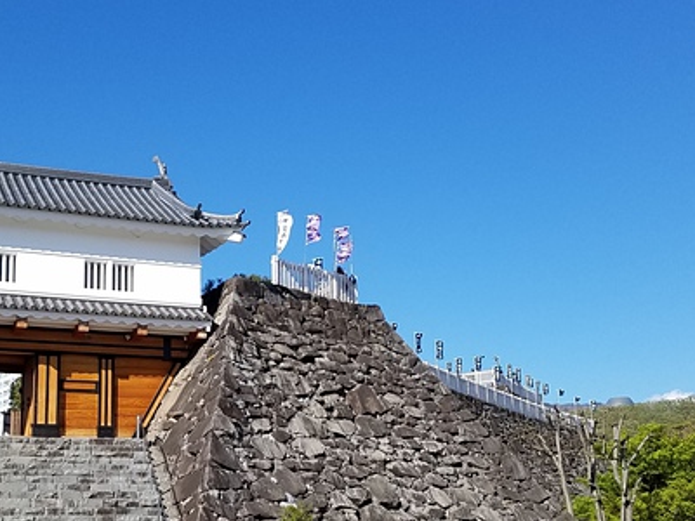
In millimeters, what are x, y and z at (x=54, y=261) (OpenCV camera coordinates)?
(-6764, 15, 22297)

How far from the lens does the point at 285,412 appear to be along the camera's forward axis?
21253 millimetres

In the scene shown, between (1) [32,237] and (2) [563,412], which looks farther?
(2) [563,412]

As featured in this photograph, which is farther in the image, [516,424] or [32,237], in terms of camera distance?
[516,424]

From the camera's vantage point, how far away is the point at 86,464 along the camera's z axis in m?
18.4

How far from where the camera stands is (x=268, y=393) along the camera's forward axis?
2142cm

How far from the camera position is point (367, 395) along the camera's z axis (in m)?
23.7

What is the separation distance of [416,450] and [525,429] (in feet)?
27.9

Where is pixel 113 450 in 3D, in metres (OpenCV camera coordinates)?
(-4.78, 3.88, 19.50)

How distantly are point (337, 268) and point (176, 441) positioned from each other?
28.7ft

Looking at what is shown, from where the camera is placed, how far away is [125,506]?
55.0 ft

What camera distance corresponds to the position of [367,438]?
2241 centimetres

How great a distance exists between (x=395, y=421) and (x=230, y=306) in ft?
16.0

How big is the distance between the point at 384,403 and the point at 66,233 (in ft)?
28.4

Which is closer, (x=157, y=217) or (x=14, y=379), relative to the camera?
(x=157, y=217)

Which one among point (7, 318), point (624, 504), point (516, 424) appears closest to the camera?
point (7, 318)

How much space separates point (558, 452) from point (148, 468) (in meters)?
12.6

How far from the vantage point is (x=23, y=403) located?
22605 mm

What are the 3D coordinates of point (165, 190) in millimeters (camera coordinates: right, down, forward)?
(-4859, -1864, 26156)

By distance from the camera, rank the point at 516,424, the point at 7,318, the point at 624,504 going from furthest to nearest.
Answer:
1. the point at 516,424
2. the point at 624,504
3. the point at 7,318

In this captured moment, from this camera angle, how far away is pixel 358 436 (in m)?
22.3

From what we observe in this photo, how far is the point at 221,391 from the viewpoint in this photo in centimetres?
2025

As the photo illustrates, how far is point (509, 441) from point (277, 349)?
933 cm
